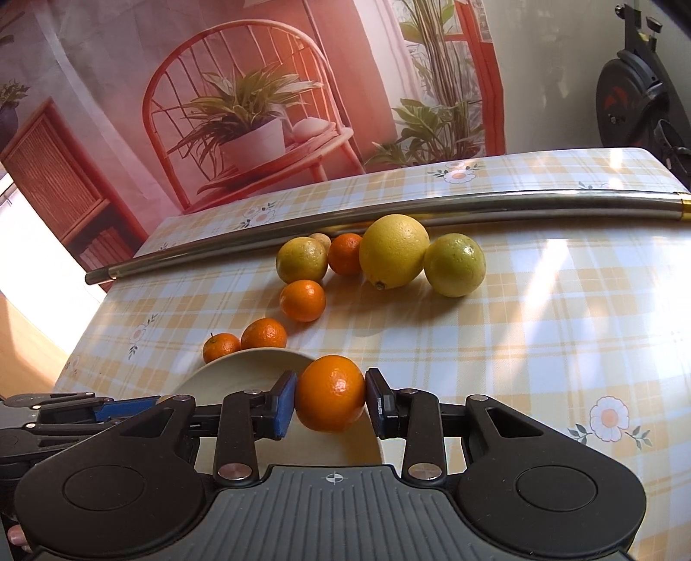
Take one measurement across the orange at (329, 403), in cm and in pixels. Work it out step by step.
True size: about 3.2 cm
Edge pixels: (329, 354), (329, 433)
Apparent size = 433 - 354 = 79 px
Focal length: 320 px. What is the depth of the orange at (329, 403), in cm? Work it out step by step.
Depth = focal length * true size / apparent size = 320 * 3.2 / 79 = 13.0 cm
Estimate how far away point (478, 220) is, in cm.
26.7
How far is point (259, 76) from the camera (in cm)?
51.9
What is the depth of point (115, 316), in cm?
41.8
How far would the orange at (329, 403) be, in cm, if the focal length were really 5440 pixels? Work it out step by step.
Depth = focal length * true size / apparent size = 5440 * 3.2 / 79 = 220.4 cm
